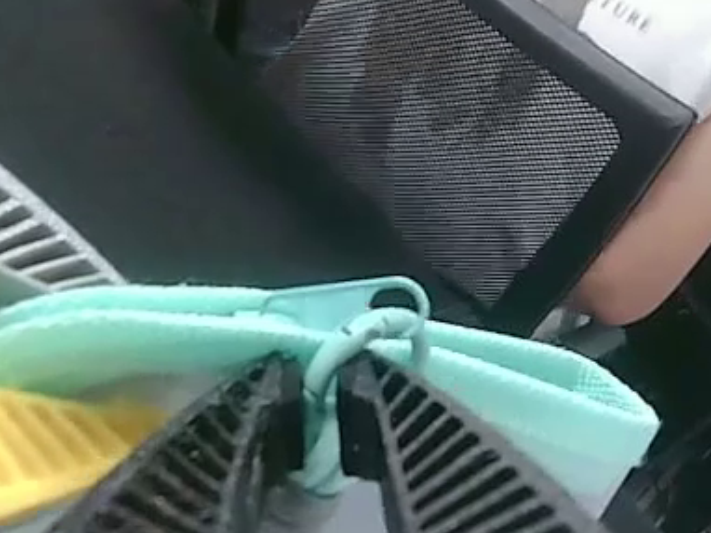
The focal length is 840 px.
**Question:** Which is closer to the camera if you compare the point at [319, 453] and the point at [194, 56]? Tell me briefly.
**Answer:** Looks like the point at [319, 453].

**Question:** The point at [103, 282] closer than the point at [267, 416]? Return a boolean.
**Answer:** False

**Question:** Estimate the distance from the camera to the point at [360, 520]. Answer in a sentence.
**Answer:** I'd say 38.2 cm.

